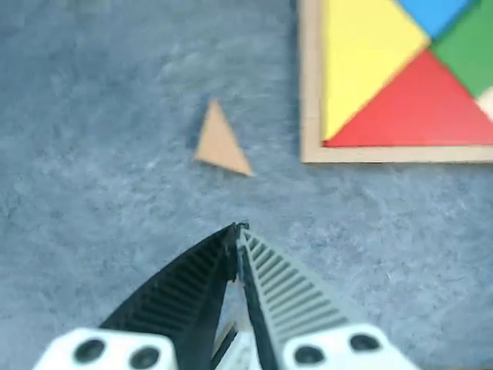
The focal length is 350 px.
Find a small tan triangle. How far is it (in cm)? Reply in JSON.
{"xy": [221, 145], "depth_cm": 19.8}
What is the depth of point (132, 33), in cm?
18.5
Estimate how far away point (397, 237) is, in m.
0.21
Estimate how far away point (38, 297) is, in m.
0.24
